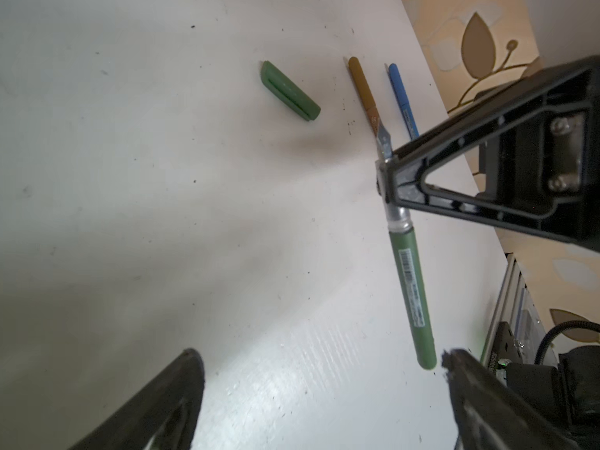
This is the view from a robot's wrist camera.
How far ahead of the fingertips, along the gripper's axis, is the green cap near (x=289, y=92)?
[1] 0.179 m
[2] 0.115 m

1

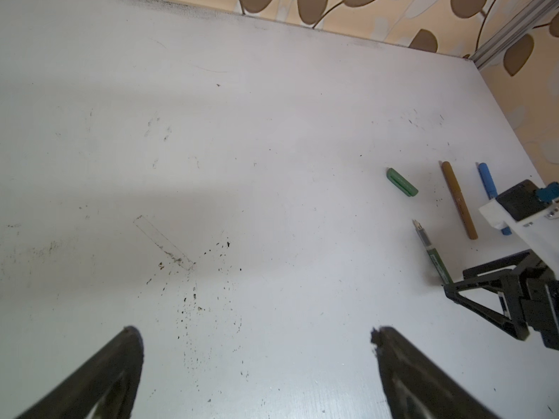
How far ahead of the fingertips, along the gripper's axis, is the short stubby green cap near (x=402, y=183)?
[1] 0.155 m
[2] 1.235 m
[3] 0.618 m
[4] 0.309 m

4

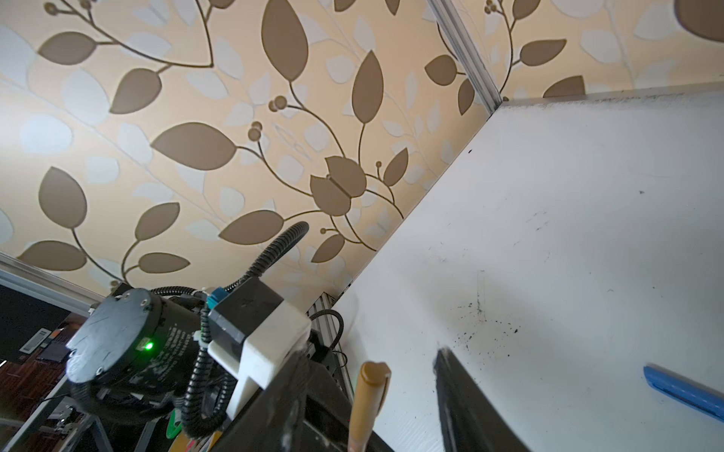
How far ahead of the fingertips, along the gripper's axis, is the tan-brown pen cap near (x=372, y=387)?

0.005 m.

